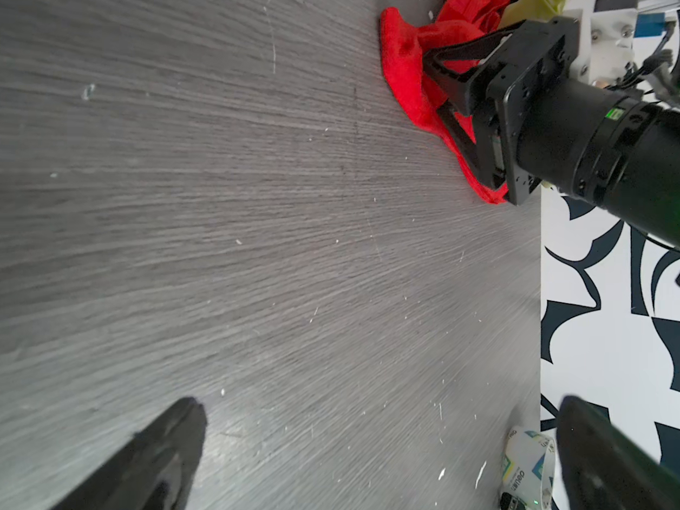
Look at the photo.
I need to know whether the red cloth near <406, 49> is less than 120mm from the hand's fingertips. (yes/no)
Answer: no
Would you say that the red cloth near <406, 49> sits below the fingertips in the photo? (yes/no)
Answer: no
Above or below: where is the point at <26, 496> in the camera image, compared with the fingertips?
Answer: below
